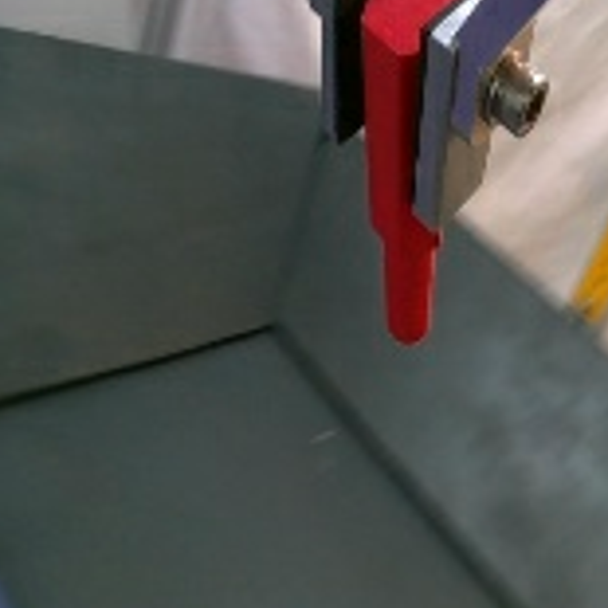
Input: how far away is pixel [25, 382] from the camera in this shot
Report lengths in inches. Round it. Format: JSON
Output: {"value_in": 18}
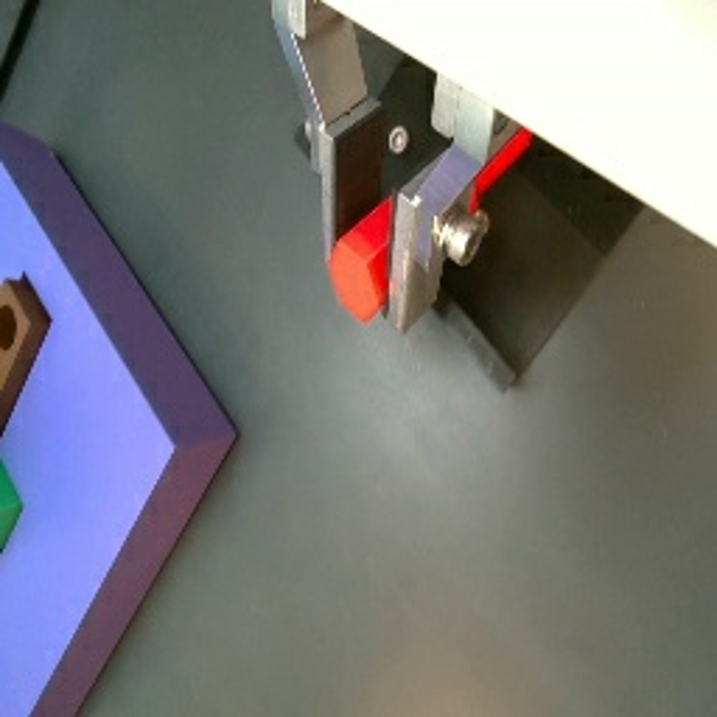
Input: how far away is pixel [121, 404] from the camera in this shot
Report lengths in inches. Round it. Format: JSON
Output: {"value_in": 9}
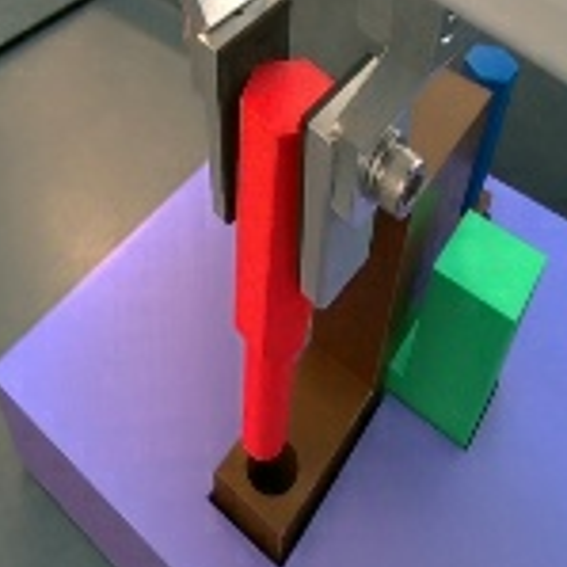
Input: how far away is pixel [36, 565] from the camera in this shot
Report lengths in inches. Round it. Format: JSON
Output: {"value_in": 10}
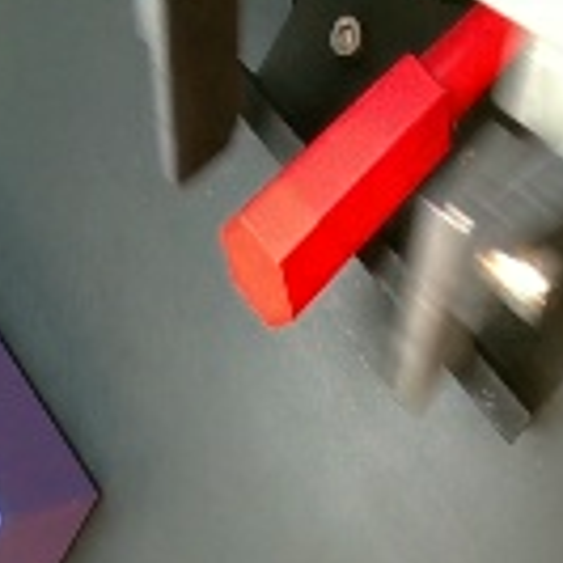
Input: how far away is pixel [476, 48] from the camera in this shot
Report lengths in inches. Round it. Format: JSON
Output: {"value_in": 7}
